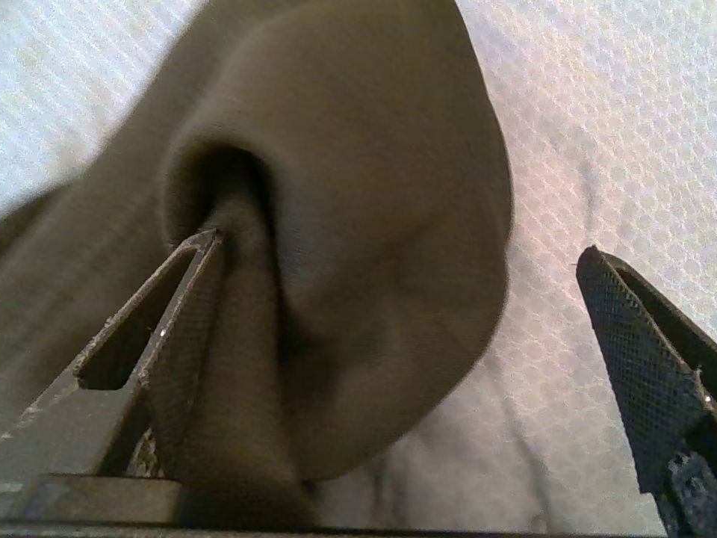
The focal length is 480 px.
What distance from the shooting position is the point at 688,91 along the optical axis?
0.657 ft

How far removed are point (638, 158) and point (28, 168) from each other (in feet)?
0.82

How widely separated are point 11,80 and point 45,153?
0.04 meters

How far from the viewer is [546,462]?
16.9 centimetres

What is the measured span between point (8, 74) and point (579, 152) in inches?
9.54

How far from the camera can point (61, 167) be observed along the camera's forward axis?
196mm

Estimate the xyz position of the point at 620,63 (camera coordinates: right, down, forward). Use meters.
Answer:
(0.112, -0.087, 0.203)

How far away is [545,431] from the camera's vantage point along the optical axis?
171 millimetres

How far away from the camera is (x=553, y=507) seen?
6.52 inches

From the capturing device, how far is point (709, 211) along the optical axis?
0.19 metres

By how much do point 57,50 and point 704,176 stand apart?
0.907 ft

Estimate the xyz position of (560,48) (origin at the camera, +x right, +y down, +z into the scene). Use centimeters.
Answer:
(8.7, -9.5, 20.4)

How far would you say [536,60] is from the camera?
20.3 centimetres

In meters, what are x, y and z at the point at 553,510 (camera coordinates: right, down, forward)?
(0.068, 0.084, 0.165)

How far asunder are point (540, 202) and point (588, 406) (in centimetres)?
7.9

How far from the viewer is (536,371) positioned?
0.18m

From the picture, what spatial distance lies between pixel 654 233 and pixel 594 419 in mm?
76

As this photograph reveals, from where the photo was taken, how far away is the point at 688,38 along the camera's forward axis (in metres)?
0.20
